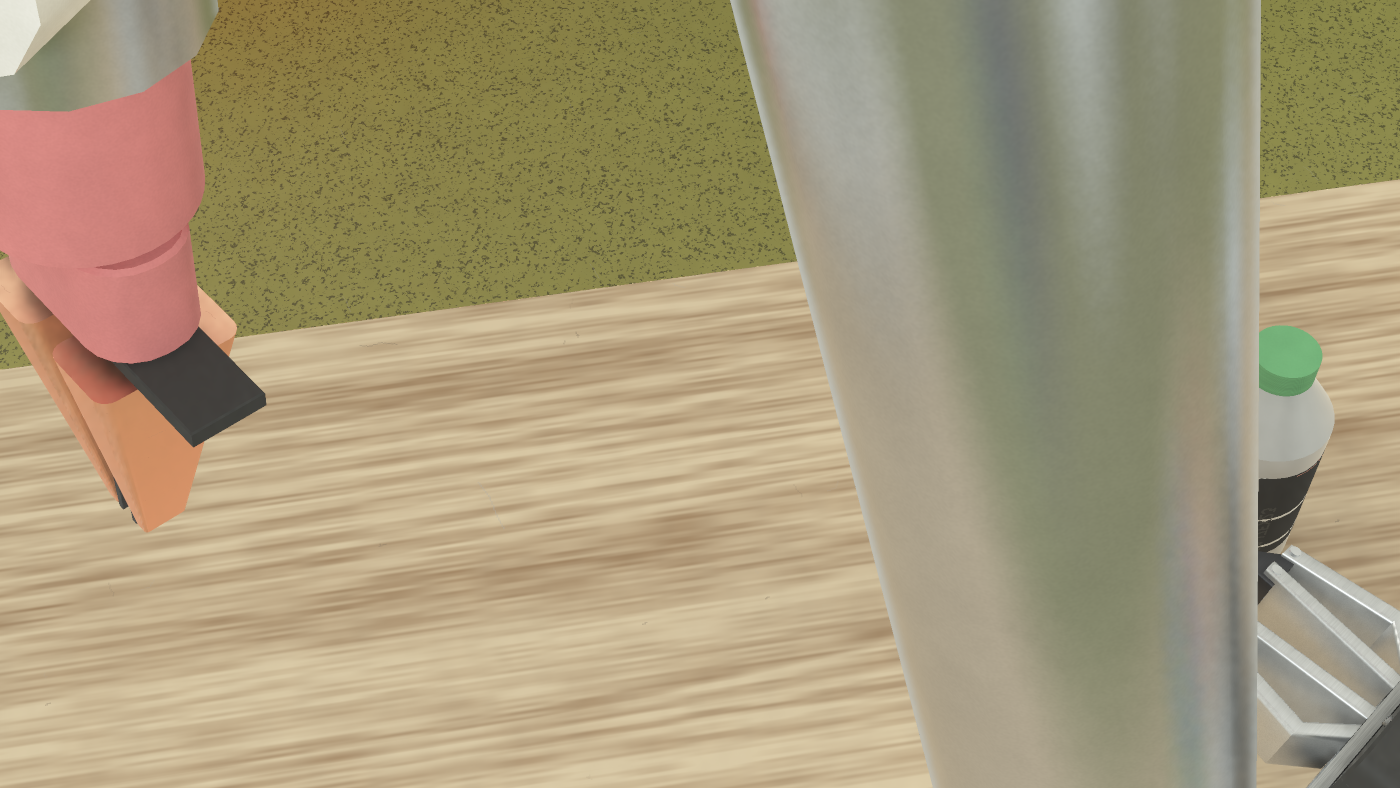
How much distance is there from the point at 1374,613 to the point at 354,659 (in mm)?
462

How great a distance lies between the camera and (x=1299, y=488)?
799 mm

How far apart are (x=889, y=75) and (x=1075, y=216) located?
3.5cm

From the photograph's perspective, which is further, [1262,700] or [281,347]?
[281,347]

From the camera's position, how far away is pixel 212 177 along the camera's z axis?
79.28 inches

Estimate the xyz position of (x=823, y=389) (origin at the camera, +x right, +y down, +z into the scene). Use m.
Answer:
(0.066, -0.002, 0.929)

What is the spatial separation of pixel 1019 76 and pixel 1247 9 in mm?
41

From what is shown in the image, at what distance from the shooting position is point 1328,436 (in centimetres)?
78.1

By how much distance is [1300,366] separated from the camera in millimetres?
755

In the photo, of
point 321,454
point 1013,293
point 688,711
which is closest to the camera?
point 1013,293

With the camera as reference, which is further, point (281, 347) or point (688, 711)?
point (281, 347)

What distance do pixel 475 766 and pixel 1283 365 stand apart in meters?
0.405

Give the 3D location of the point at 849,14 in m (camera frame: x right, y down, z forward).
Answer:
(0.019, -0.049, 0.222)

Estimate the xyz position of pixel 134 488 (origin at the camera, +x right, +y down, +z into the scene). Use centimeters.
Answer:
(-16.8, 2.8, 51.4)

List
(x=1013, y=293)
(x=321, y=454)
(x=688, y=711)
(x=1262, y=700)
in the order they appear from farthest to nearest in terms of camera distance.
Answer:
(x=321, y=454) > (x=688, y=711) > (x=1262, y=700) > (x=1013, y=293)

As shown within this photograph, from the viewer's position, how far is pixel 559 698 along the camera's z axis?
82.1 centimetres

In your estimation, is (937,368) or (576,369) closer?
(937,368)

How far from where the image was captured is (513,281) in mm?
1896

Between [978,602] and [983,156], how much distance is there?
107 millimetres

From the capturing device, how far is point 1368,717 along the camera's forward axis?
649 millimetres

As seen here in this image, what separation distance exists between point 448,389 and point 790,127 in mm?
706

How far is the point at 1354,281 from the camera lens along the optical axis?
0.961 meters

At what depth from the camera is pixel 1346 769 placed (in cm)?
62.7
